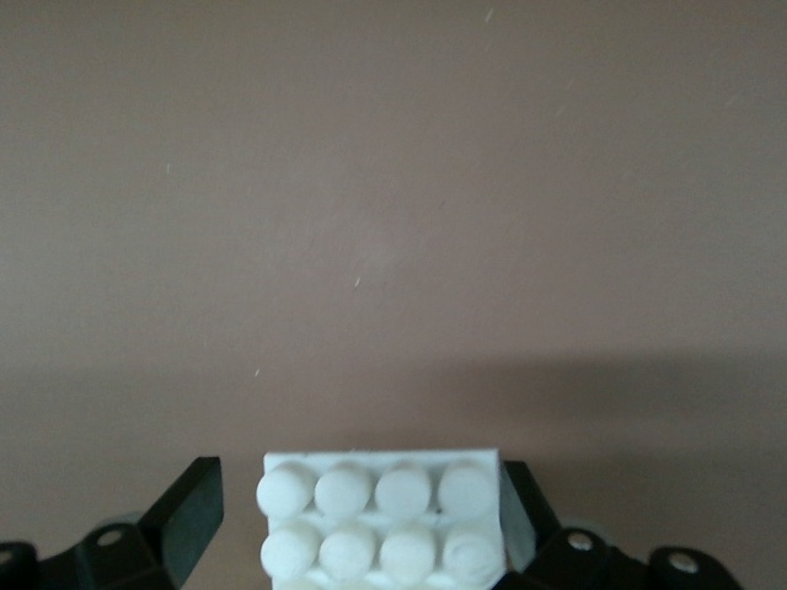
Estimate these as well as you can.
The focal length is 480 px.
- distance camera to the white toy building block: 21.4 cm
